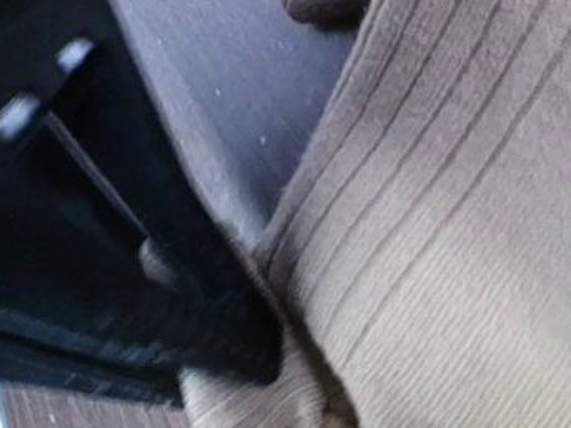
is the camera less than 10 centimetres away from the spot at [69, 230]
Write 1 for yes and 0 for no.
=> 1
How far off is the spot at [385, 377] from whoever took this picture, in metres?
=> 0.092 metres.
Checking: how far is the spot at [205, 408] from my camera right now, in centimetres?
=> 9.5 centimetres.
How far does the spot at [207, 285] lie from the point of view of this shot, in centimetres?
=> 9.6 centimetres.
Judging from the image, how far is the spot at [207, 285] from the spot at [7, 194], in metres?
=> 0.047 metres.
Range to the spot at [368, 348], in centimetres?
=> 9.5 centimetres.
